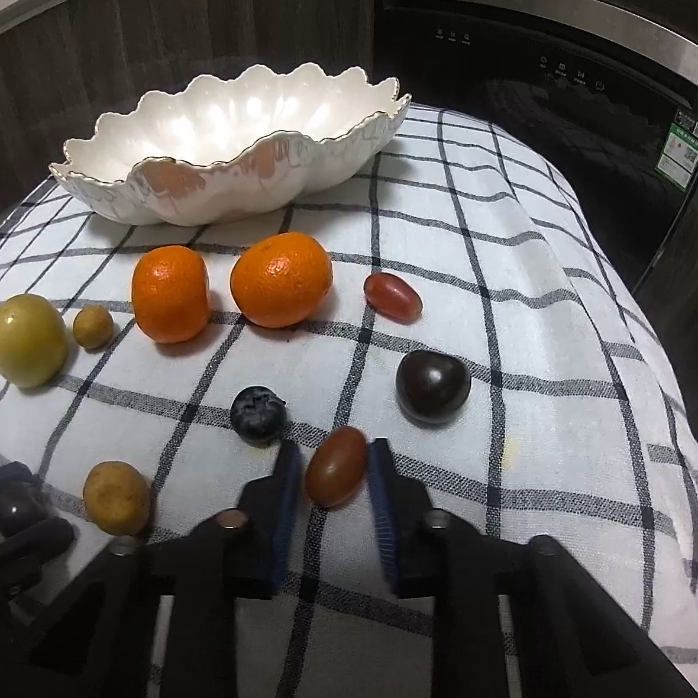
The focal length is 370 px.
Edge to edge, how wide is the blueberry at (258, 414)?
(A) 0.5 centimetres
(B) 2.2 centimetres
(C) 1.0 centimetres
(B)
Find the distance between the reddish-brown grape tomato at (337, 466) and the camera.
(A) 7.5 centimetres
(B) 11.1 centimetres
(B)
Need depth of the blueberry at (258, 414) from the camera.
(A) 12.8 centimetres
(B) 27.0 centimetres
(A)
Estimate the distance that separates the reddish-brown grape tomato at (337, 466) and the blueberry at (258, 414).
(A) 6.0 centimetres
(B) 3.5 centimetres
(B)
